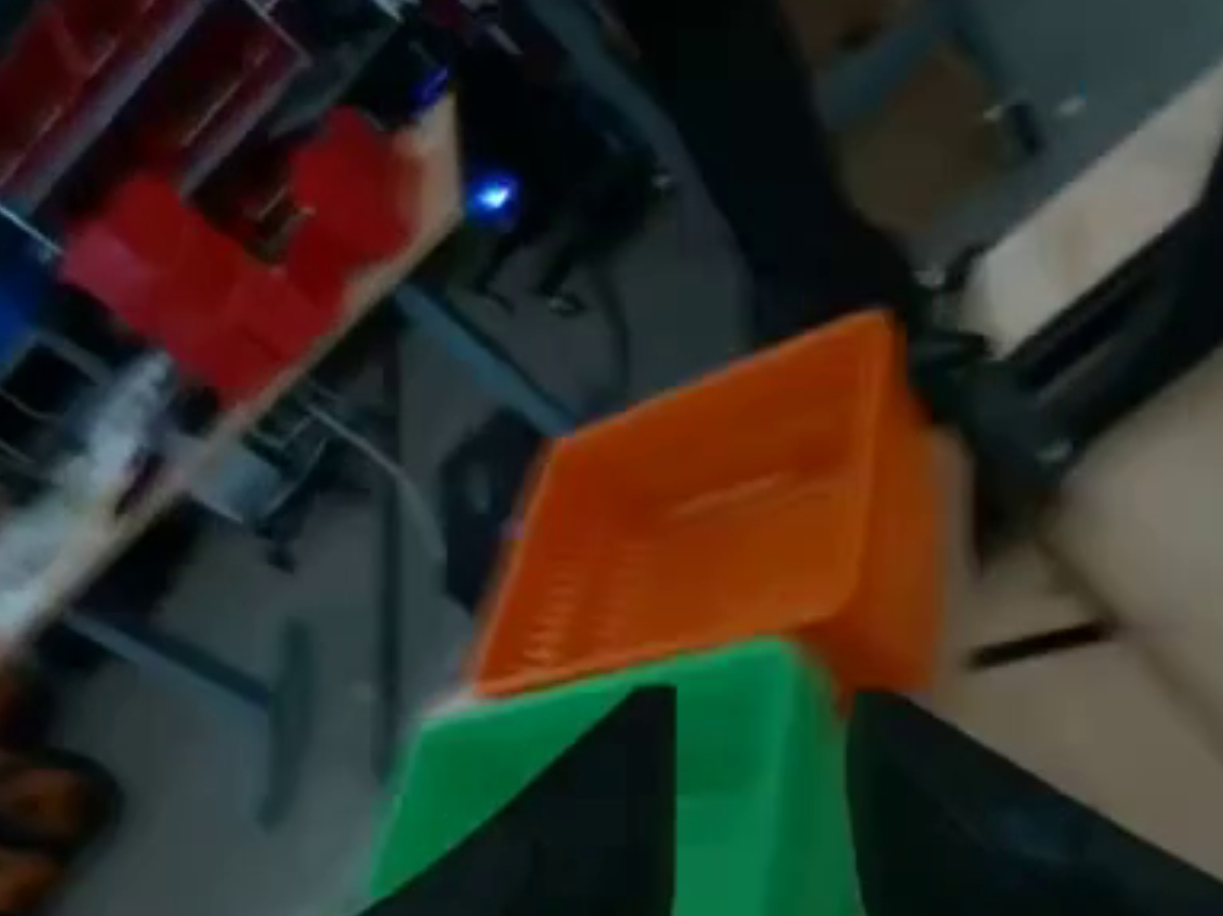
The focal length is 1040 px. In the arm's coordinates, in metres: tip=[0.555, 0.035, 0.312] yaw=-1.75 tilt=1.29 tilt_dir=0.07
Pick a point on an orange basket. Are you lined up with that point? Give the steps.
Orange basket: at (726, 537)
Spot straight below the gripper: below the picture
Gap right in the picture ≈ -0.097 m
Gap up in the picture ≈ 0.218 m
Picture right, in the arm's axes = (cos(yaw), sin(yaw)) = (cos(-1.75), sin(-1.75)) = (-0.178, -0.984)
Picture up, in the arm's axes = (-sin(yaw), cos(yaw)) = (0.984, -0.178)
Move = gap right × picture right + gap up × picture up = -0.097 × (-0.178, -0.984) + 0.218 × (0.984, -0.178) = (0.232, 0.057) m
New position = tip + move = (0.555, 0.035) + (0.232, 0.057) = (0.787, 0.092) m
Distance to move = √(0.232² + 0.057²) = 0.239 m
Lined up (within 0.02 m)? 0.239 ≥ 0.02, so no
